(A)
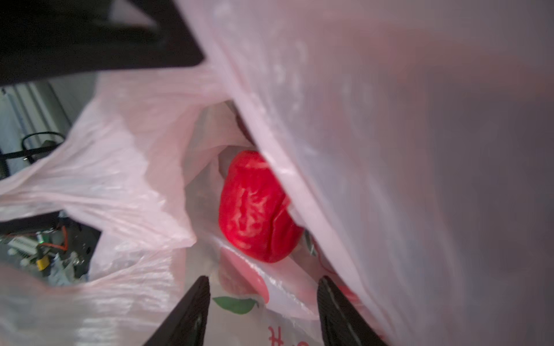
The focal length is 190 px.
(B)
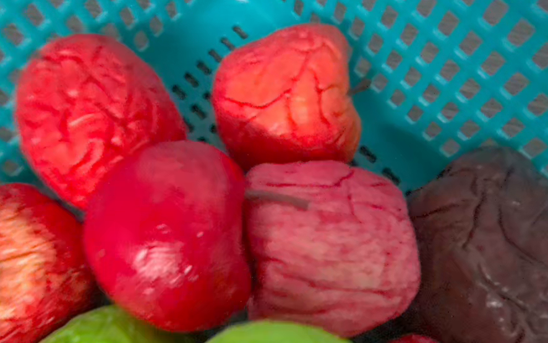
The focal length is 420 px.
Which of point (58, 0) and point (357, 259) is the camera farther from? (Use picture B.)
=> That would be point (58, 0).
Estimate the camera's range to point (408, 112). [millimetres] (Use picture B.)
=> Maybe 199mm.
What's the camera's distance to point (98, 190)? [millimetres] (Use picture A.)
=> I'd say 84mm.
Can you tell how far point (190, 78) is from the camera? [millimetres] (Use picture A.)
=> 65mm.
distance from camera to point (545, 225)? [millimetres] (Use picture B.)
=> Approximately 137mm.
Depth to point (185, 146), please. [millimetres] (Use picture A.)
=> It's 86mm away.
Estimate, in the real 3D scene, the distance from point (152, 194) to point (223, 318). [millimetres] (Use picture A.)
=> About 89mm.
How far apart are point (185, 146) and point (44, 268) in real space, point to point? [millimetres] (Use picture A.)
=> I get 359mm.
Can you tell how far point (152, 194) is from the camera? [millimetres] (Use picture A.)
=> About 77mm.
